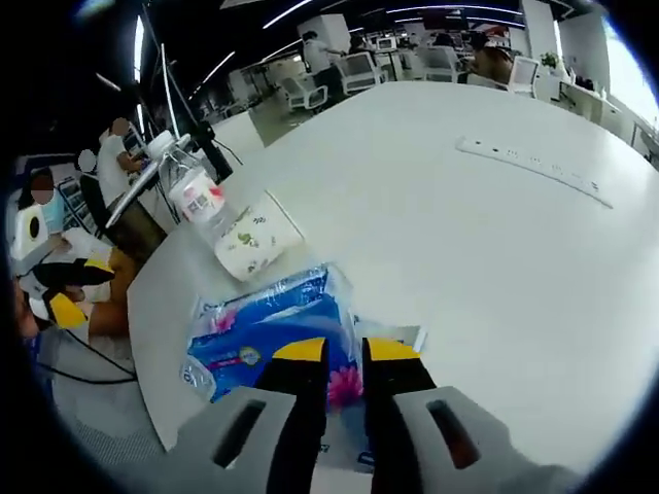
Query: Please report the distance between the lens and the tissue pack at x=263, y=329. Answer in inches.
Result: 5.3
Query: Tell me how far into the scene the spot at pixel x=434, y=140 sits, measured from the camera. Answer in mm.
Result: 304
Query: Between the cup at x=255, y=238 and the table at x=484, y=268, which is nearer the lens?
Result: table
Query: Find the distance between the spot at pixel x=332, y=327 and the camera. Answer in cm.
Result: 12.5
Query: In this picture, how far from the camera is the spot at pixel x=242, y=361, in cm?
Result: 13.3
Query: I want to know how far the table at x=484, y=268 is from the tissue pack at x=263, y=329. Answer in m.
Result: 0.178
